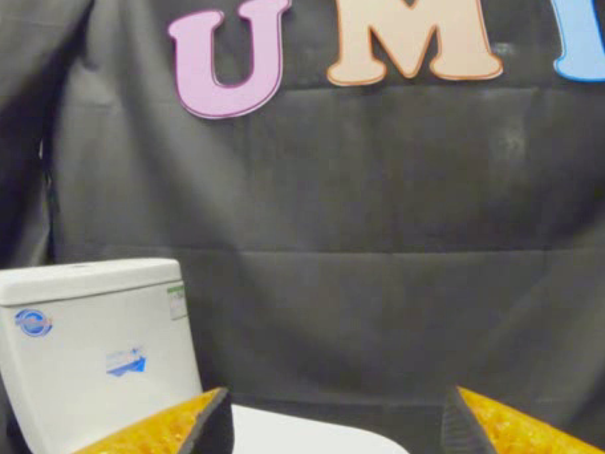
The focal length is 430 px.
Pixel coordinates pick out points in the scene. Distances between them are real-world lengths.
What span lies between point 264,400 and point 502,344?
1.715ft

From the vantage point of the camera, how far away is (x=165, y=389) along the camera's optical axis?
646 millimetres

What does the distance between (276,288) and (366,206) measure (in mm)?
264

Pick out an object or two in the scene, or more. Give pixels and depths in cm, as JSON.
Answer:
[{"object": "cistern", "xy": [88, 351], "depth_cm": 56.6}]

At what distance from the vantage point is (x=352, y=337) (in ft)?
2.770

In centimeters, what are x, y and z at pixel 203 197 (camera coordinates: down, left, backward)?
(-7.3, 21.3, -91.5)

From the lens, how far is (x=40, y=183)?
90.6cm

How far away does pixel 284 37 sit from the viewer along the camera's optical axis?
826mm

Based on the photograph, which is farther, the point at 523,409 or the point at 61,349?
the point at 523,409

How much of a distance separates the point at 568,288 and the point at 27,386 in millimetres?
971

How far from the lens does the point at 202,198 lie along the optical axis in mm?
916

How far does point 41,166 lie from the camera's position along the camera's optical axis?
914mm

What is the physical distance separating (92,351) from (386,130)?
26.78 inches

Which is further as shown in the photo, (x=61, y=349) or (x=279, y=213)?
(x=279, y=213)

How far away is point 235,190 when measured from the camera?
0.902 m

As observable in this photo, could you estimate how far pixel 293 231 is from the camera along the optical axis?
0.876m

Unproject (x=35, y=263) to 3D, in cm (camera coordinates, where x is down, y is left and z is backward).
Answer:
(9.2, 61.0, -85.1)
